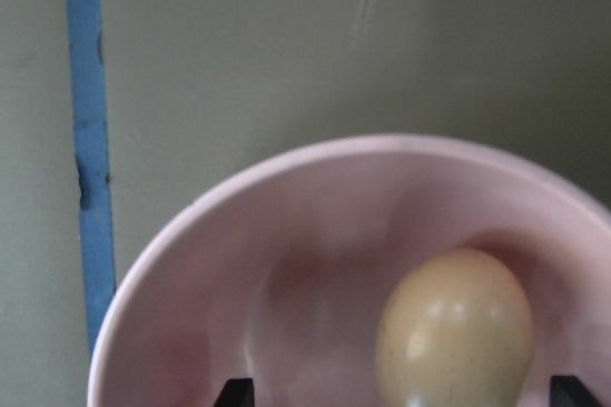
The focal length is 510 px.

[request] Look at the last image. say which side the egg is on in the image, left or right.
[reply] Right
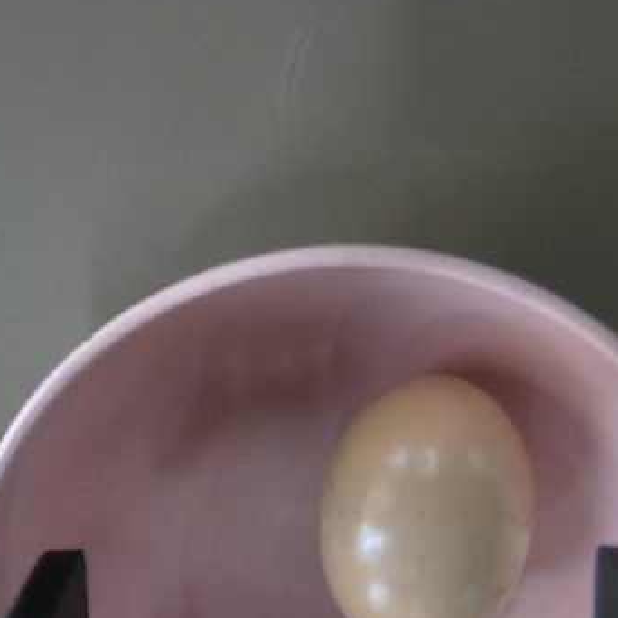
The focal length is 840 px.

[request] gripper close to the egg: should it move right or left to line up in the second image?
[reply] Right
